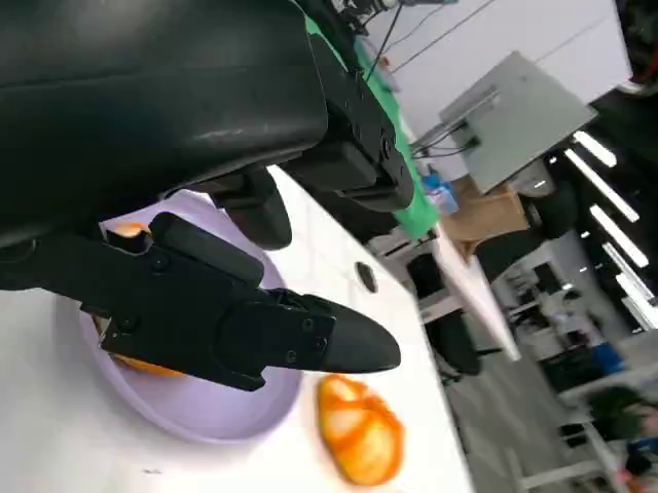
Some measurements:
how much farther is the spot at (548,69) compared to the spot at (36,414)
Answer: ~72.7 inches
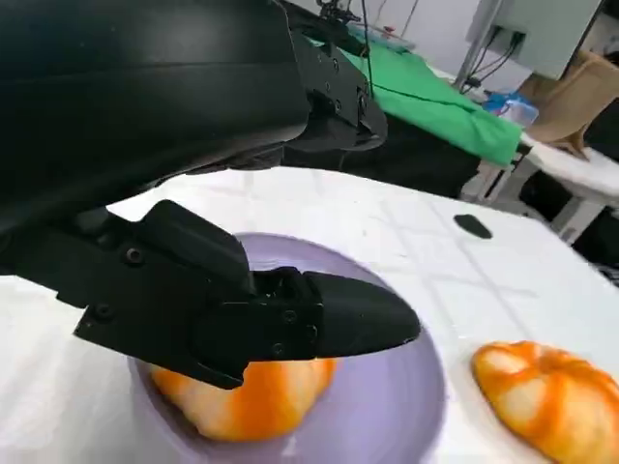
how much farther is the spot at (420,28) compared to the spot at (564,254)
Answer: ~52.3 inches
